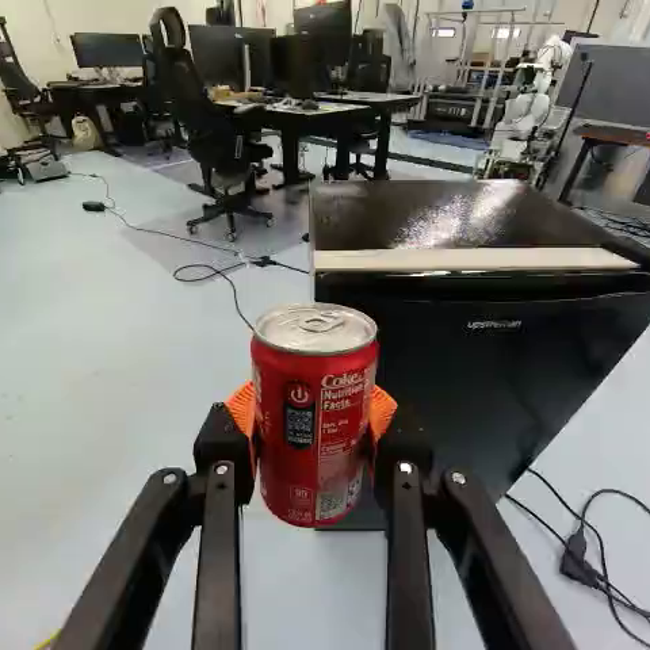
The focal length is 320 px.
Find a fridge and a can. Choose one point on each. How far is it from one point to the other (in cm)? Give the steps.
Fridge: pixel (475, 366), depth: about 48.1 cm
Can: pixel (316, 413), depth: about 14.2 cm
Offset across the image: about 24.3 cm
Depth offset = 48.1 - 14.2 = 33.9 cm
Straight-line distance = sqrt(offset across the image^2 + depth offset^2) = sqrt(24.3^2 + 33.9^2) = 41.7 cm
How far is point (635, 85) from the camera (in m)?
2.375
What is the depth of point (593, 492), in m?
0.991
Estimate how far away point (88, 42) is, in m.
3.333
